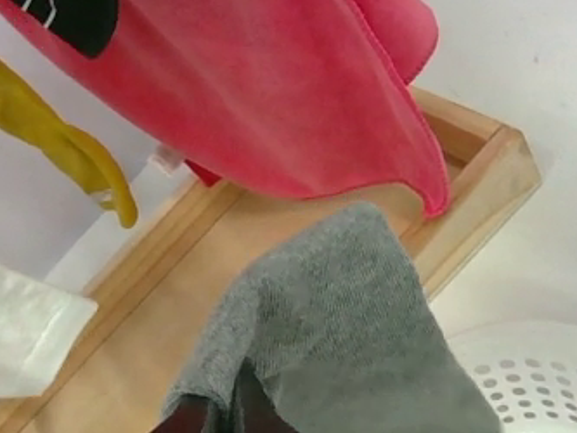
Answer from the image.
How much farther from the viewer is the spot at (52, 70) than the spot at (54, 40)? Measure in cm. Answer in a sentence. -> Seen from the camera, the spot at (52, 70) lies further off than the spot at (54, 40) by about 22.8 cm.
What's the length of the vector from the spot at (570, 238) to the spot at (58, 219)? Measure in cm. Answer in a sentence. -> In the real scene, the spot at (570, 238) and the spot at (58, 219) are separated by 51.8 cm, point to point.
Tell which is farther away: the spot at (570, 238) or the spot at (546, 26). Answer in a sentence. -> Between the spot at (570, 238) and the spot at (546, 26), the greater distance from the camera belongs to the spot at (546, 26).
